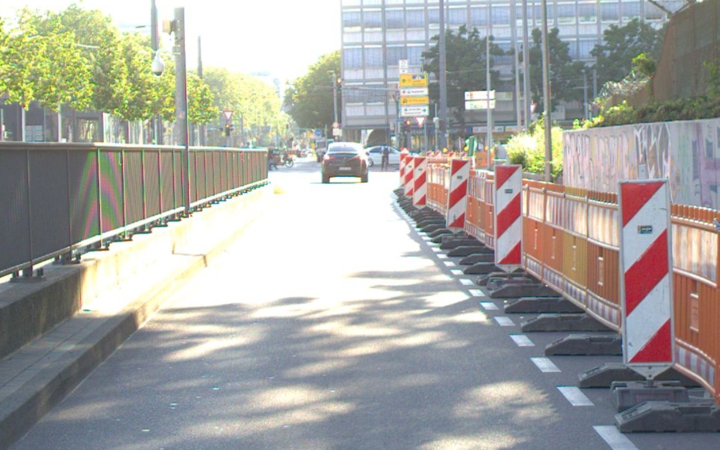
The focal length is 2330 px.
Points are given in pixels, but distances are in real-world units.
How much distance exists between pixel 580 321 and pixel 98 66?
185 feet

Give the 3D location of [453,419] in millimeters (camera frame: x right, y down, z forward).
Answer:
(519, 1069, 12934)

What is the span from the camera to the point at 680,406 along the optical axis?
1261 centimetres

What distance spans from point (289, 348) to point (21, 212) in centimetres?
247

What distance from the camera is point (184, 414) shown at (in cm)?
1302

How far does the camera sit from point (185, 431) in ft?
40.3

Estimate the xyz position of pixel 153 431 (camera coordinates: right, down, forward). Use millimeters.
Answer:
(-1087, 1081, 12298)

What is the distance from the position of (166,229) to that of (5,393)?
1401 cm

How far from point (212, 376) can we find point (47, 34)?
49.3 meters

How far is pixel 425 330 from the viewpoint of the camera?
18.9 metres

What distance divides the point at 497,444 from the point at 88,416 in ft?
8.36

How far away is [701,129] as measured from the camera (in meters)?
31.6

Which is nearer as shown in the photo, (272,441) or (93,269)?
(272,441)

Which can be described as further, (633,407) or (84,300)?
(84,300)

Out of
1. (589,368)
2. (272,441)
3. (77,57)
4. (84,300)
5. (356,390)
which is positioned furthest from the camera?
(77,57)

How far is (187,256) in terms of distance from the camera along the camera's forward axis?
27.6 m

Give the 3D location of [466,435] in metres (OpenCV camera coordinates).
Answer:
(0.55, 1.08, 12.08)

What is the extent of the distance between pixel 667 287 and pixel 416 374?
2.60 metres

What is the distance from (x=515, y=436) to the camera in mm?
12279

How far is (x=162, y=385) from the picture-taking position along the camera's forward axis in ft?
47.9

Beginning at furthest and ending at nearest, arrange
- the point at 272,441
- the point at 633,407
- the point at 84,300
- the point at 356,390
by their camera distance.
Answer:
the point at 84,300 > the point at 356,390 > the point at 633,407 > the point at 272,441

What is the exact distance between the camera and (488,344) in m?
17.4

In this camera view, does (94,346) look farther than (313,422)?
Yes
